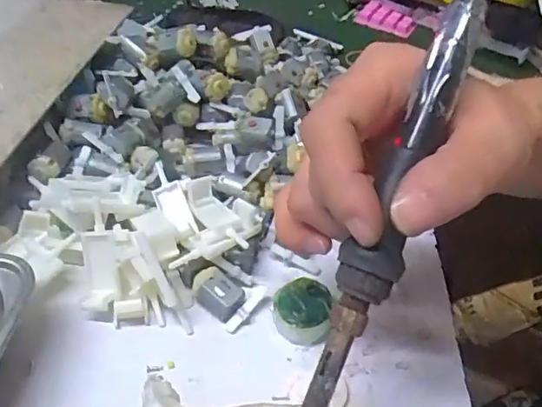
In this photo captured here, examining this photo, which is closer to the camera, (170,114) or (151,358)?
(151,358)

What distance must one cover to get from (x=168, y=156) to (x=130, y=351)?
0.488 ft

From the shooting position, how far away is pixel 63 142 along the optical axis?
0.353 meters

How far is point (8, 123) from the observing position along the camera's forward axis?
0.324 metres

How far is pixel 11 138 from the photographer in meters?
0.315

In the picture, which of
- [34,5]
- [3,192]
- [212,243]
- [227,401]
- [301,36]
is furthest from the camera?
[301,36]

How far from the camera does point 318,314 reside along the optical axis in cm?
28.3

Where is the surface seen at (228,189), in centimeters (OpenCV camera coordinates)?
(-2.8, -0.9, 34.9)

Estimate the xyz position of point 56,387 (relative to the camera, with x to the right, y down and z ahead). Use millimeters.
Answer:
(-106, 90, 264)

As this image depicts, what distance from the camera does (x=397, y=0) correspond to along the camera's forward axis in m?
0.564

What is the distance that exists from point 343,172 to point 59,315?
195 mm

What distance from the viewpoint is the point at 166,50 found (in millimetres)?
390

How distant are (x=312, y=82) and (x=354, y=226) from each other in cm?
26.6

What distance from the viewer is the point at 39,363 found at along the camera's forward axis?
0.272m

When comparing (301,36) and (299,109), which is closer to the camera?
(299,109)

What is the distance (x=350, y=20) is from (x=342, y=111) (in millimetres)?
418

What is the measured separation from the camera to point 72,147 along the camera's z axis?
354 millimetres

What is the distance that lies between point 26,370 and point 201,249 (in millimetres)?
106

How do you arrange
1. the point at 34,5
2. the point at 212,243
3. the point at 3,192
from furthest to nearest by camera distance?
the point at 34,5 > the point at 3,192 > the point at 212,243

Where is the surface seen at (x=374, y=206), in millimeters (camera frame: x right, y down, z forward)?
(34, 1, 175)

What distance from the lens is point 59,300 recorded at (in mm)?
299

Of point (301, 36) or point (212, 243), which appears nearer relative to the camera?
point (212, 243)

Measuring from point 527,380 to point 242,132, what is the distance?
0.711m
